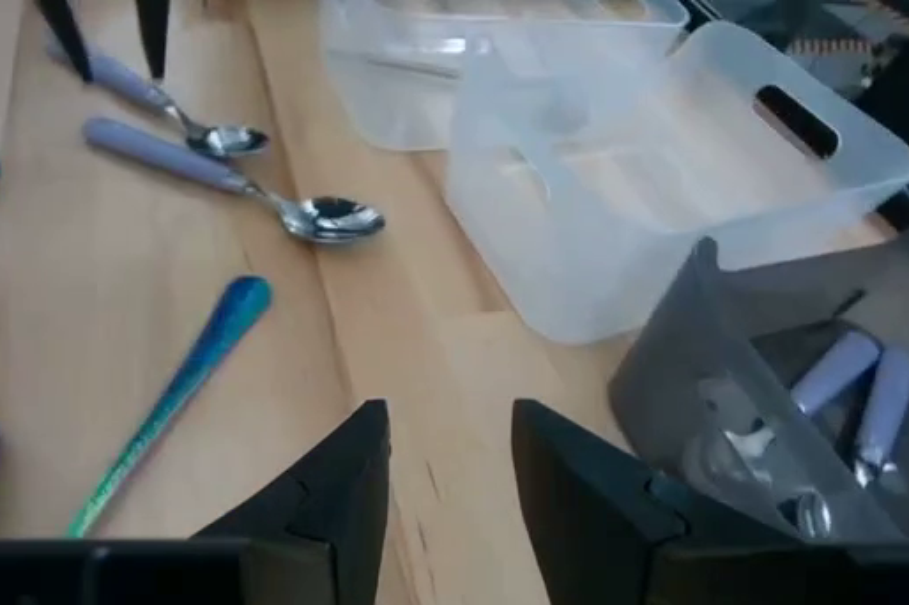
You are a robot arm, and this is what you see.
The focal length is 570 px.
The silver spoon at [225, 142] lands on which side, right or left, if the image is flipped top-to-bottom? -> Left.
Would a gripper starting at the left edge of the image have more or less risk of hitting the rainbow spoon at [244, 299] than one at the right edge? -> More.
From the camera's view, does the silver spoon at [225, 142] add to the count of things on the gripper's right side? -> No.
